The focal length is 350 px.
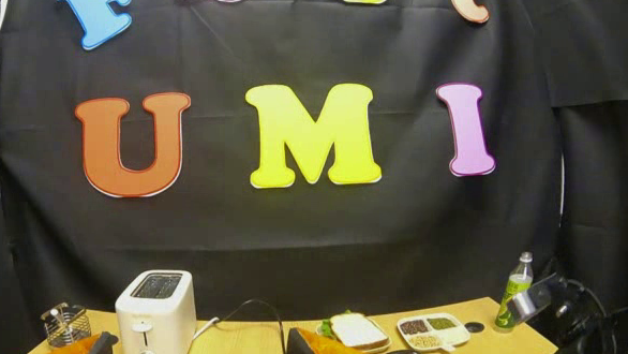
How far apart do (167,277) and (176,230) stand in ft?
0.58

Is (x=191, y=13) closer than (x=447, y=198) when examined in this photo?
Yes

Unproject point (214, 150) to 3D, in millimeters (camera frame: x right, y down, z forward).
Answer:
(-234, -73, 792)

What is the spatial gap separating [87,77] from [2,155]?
34.3 centimetres

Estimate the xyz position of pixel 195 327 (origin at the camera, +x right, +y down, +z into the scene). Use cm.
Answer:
(-23.6, 37.3, 64.2)

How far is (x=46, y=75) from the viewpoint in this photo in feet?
2.23

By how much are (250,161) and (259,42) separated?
1.154 feet

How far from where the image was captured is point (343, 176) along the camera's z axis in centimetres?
85.5

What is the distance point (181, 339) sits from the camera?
1.701 feet

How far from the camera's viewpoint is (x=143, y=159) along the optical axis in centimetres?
75.0

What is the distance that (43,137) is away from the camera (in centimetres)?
67.5

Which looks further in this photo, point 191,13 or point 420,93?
point 420,93

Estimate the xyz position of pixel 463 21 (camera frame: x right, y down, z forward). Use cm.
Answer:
(52.4, -54.4, 92.3)

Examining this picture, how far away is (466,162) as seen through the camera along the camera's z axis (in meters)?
0.91

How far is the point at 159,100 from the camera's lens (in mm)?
759

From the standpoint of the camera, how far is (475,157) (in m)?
0.91

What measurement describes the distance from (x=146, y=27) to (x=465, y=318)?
1167 mm

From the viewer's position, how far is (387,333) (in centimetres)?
68.5

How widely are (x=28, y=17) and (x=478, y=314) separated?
5.190 ft

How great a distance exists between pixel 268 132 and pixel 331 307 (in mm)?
532

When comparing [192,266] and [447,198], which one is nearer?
[192,266]
